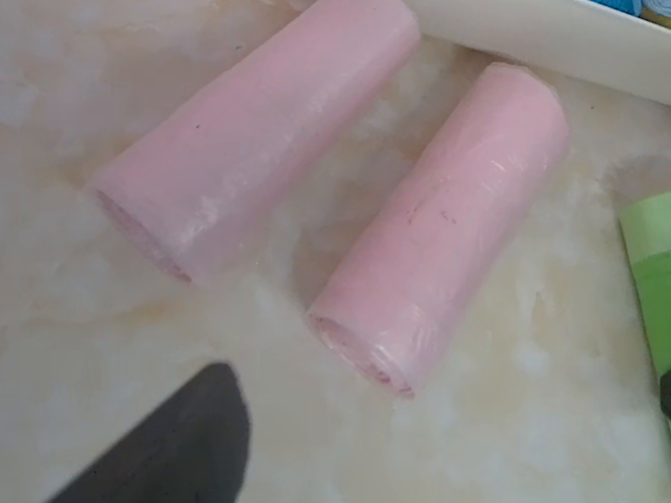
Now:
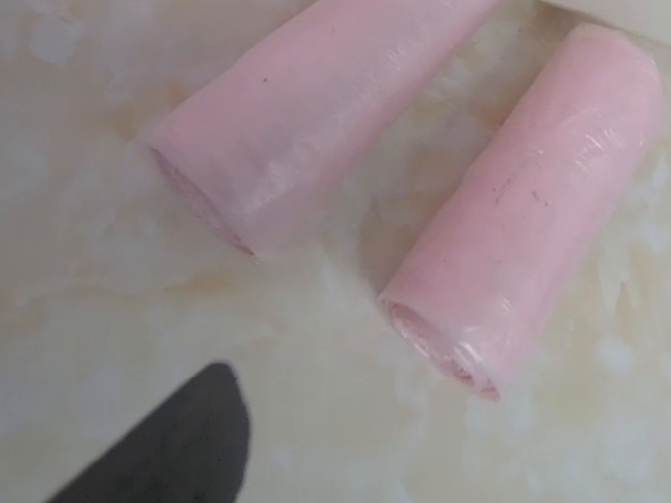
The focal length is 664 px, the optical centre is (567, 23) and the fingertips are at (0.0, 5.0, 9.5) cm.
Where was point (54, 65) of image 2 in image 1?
[10, 125]
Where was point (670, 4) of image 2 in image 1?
[568, 42]
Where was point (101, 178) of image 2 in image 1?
[53, 221]
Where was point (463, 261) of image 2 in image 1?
[379, 274]
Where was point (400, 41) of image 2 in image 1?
[321, 88]
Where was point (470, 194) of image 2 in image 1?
[388, 217]
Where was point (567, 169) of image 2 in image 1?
[474, 191]
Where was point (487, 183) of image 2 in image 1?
[402, 207]
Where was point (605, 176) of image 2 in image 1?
[510, 196]
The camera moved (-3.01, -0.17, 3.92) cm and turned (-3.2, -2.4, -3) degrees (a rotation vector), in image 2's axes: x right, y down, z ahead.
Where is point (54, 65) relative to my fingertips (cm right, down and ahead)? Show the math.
In image 1: (10, 125)
Lens distortion: small
Without the rotation = (10, 125) rotated by (3.2, 2.4, 3) degrees = (55, 57)
Parallax in y = 57 - 65 = -8 px, too small to triangulate
Depth ~ 21.9 cm
Right of the camera = (x - centre x) * depth / focal length = (54 - 567) * 21.9 / 664 = -16.9 cm
Down from the camera = (y - centre y) * depth / focal length = (65 - 23) * 21.9 / 664 = 1.4 cm
Offset = (right, down, depth) - fingertips = (-16.9, 1.4, 21.9) - (0.0, 5.0, 9.5) = (-16.9, -3.6, 12.4) cm
Between the fingers? no
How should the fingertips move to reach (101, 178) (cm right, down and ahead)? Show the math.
In image 1: (53, 221)
Lens distortion: small, but non-square pixels can throw off triangulation
Depth ~ 21.2 cm
Right of the camera ~ -14.9 cm
Down from the camera ~ 4.6 cm
Offset = (right, down, depth) - fingertips = (-14.9, 4.6, 21.2) - (0.0, 5.0, 9.5) = (-14.9, -0.4, 11.7) cm
Between the fingers? no
